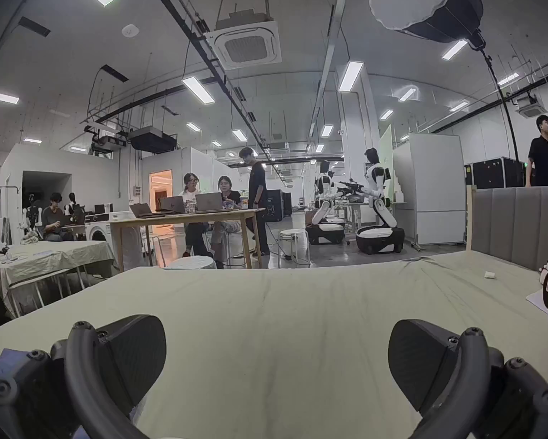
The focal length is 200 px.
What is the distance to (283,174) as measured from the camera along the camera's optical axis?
8.276 m

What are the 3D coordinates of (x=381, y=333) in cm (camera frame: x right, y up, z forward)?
(24.8, -26.2, 37.8)

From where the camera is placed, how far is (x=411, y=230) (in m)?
2.743

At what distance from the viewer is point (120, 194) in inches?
241.10

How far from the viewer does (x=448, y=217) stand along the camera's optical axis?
237.7 cm

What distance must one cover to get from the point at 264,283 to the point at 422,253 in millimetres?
2640

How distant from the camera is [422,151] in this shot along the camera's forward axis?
7.933ft

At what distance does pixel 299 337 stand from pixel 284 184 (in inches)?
312.74

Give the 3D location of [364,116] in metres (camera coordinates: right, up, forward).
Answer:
(2.683, 3.082, 5.181)

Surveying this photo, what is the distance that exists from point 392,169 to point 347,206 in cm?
108.0

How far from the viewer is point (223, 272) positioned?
93.3 centimetres

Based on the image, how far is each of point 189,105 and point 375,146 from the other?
675.9 centimetres

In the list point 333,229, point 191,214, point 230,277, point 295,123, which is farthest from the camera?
point 295,123

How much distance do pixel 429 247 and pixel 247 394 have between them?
3.344 m

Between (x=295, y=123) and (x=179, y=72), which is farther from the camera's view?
(x=295, y=123)

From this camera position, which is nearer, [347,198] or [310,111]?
[347,198]

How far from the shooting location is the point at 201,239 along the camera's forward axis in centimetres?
250.6

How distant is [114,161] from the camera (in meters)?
5.929

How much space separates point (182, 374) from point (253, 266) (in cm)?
238.3

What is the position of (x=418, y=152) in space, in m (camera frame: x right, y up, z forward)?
(2.147, 1.018, 2.444)

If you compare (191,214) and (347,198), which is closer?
(191,214)

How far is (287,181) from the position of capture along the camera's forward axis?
26.964ft

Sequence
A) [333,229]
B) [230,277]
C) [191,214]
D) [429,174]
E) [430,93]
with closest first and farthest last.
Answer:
[230,277], [191,214], [429,174], [333,229], [430,93]
